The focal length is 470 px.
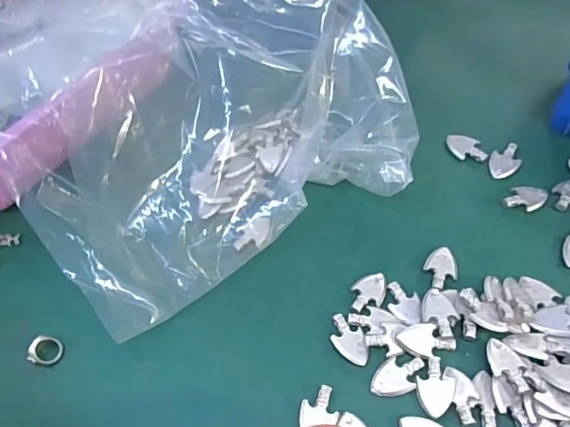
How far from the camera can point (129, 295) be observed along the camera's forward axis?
13.68 inches

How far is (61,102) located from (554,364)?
0.410 m

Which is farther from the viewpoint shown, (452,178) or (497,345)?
(452,178)

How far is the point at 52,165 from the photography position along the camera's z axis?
14.99 inches

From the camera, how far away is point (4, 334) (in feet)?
1.125

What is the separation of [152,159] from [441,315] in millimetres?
272

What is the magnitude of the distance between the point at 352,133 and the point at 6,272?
319mm

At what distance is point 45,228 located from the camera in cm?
35.4

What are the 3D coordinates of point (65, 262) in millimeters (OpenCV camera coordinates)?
(-165, 38, 343)

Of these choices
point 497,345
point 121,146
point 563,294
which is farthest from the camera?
point 121,146

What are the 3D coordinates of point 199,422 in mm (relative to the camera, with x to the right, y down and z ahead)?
(-59, 144, 305)

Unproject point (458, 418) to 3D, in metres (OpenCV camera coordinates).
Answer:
(0.113, 0.136, 0.298)

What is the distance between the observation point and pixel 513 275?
0.371 metres

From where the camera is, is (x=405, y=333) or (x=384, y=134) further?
(x=384, y=134)

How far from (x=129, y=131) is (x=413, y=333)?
28.2cm

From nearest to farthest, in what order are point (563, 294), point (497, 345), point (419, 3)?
point (497, 345) → point (563, 294) → point (419, 3)

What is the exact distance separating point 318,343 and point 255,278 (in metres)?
0.074

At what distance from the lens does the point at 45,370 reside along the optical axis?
326 millimetres

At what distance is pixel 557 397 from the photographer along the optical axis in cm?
29.4

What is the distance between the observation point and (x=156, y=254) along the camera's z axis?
1.242 ft

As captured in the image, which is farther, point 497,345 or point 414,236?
point 414,236

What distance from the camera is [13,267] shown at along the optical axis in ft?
1.252

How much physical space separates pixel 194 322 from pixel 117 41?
0.241 m
